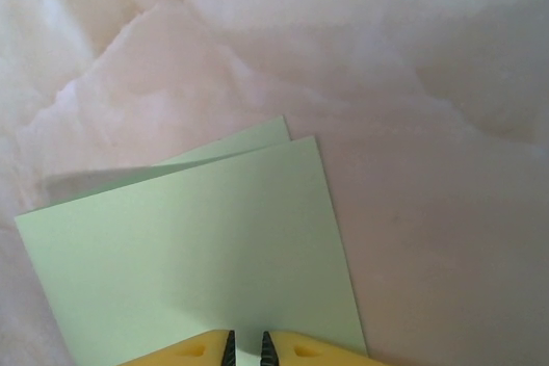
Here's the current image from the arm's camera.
### Is the paper @ (x=227, y=242) less than 0.01 meters from the gripper's fingertips? Answer in JSON.
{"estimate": false}

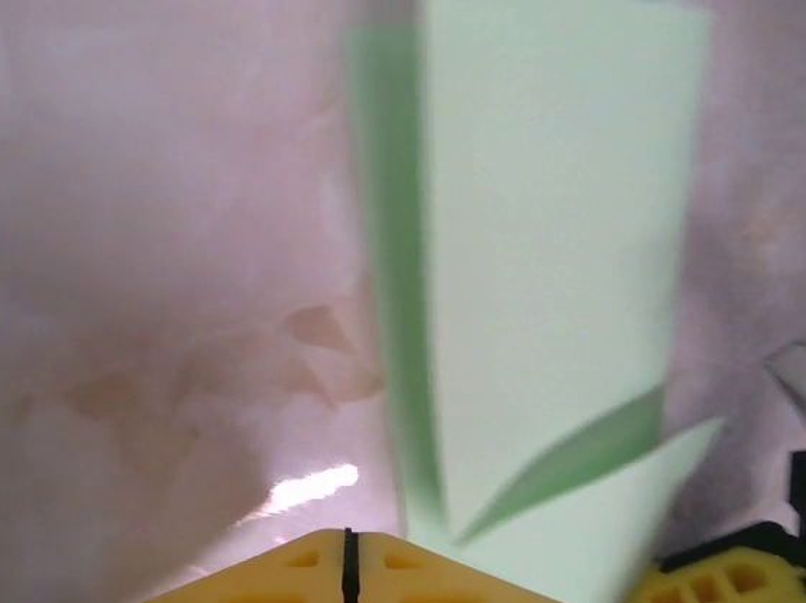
### Is the green paper @ (x=562, y=104) less than 0.2 meters from the gripper's fingertips? Answer in JSON.
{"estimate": true}

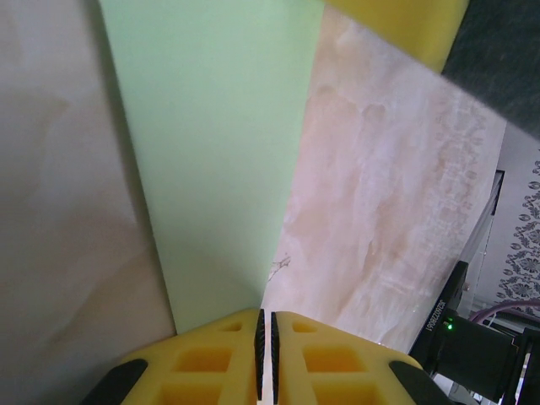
### Is the green sheet @ (x=213, y=72) less than 0.03 meters from the gripper's fingertips? Answer in JSON.
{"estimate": false}

